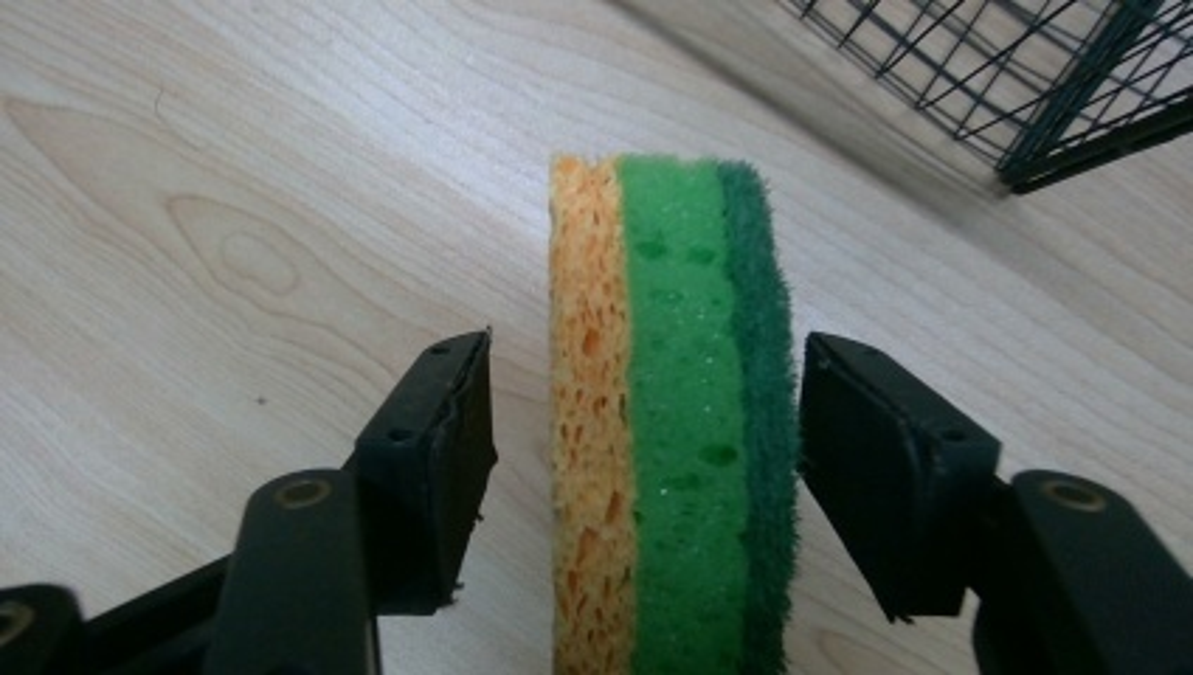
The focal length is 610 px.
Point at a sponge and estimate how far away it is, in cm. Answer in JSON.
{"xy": [673, 372], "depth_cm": 6.5}
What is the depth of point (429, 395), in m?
0.08
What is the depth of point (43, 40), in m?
0.17
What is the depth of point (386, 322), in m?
0.17
